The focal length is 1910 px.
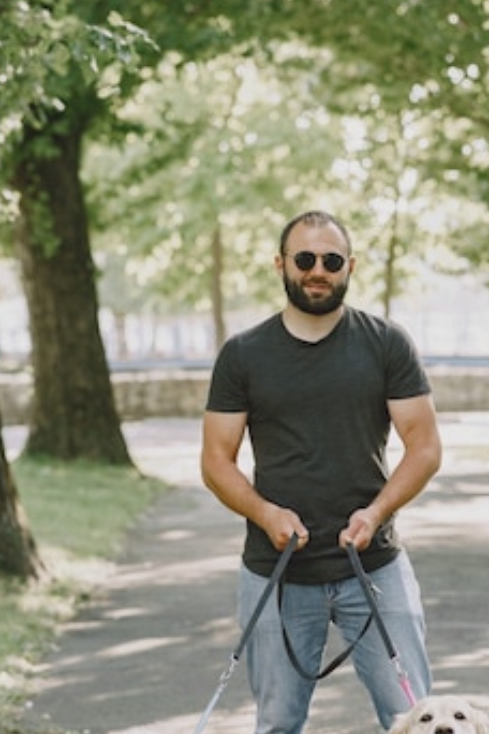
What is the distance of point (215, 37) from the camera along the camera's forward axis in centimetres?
2371

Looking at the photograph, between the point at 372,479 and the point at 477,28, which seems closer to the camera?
the point at 372,479

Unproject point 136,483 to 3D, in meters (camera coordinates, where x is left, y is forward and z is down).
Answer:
(1.54, 27.26, 1.66)

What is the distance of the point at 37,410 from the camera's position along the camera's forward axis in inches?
1131

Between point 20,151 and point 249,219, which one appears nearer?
point 20,151

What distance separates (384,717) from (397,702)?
12cm

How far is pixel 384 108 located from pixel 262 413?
23.3 meters

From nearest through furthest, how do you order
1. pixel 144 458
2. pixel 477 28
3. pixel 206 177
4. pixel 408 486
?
pixel 408 486 → pixel 477 28 → pixel 144 458 → pixel 206 177

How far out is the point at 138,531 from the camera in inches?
876

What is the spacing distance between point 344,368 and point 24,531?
1029 centimetres

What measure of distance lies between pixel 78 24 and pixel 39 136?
14.5 metres

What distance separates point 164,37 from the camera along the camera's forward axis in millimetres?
23814

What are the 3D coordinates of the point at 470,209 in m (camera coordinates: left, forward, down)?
(-4.84, 40.85, -3.38)

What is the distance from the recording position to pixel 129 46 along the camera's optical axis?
415 inches

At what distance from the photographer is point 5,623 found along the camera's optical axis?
13897mm

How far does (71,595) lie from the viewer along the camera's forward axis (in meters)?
16.0

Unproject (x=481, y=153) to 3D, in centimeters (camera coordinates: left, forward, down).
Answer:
(-403, 3250, -363)

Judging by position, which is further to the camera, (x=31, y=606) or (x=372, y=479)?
(x=31, y=606)

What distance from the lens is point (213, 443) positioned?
673cm

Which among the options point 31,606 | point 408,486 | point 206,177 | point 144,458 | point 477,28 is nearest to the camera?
point 408,486

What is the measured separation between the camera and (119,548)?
65.8ft

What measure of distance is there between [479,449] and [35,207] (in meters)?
14.4

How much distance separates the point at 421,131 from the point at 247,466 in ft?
24.9
